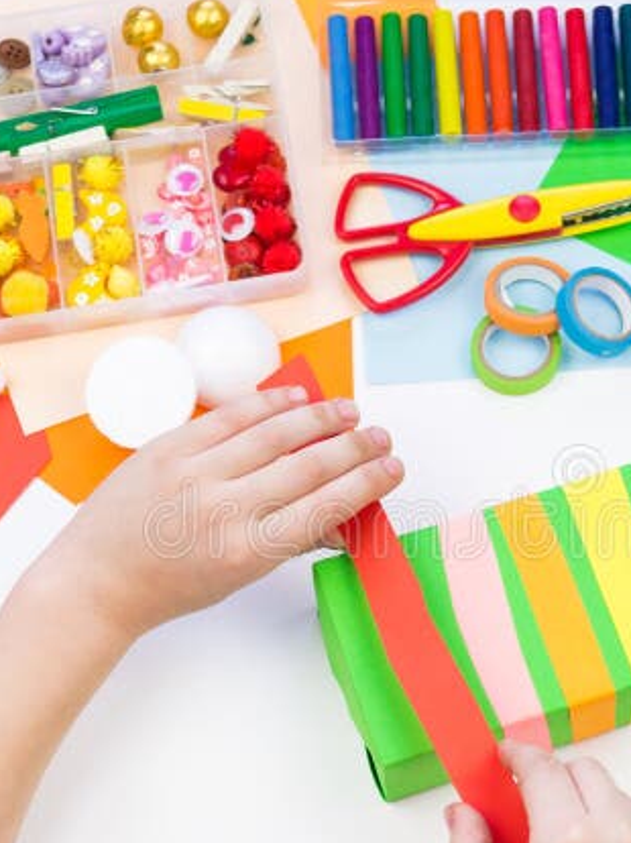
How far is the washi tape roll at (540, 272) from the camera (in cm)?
87.4
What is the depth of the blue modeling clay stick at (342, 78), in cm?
92.6
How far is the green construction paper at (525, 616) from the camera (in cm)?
73.1
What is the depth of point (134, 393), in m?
0.833
